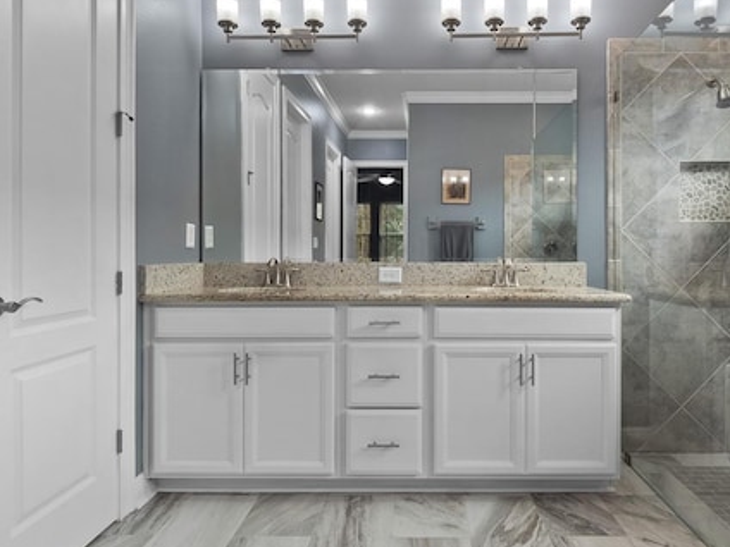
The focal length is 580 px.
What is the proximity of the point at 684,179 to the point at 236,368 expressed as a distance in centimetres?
196

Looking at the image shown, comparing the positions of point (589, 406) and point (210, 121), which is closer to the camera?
point (589, 406)

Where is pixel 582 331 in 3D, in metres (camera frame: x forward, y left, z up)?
(2.26, -0.87, -0.23)

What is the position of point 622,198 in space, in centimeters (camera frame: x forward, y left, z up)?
(266, -123, 36)

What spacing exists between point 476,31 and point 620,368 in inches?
68.3

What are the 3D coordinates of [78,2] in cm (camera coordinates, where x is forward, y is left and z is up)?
(193, 92, 88)

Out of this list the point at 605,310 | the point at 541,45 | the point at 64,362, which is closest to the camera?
the point at 64,362

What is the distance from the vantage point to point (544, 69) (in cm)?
272

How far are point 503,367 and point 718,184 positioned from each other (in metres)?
1.08

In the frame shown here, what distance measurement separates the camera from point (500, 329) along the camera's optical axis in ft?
7.49

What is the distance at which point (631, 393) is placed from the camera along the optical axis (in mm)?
2533

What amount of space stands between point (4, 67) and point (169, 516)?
1604 millimetres

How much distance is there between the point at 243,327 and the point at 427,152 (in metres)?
1.23

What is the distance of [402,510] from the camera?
2233 millimetres

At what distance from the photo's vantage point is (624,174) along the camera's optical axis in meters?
2.65

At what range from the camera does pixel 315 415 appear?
2354 mm

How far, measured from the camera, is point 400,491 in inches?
93.8

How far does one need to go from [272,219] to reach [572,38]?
172cm

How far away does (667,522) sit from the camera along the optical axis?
205 cm

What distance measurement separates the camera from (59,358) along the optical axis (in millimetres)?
1881

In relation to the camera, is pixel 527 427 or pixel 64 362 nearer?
pixel 64 362

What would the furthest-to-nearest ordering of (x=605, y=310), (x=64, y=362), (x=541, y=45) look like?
1. (x=541, y=45)
2. (x=605, y=310)
3. (x=64, y=362)

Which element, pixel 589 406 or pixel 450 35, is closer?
pixel 589 406
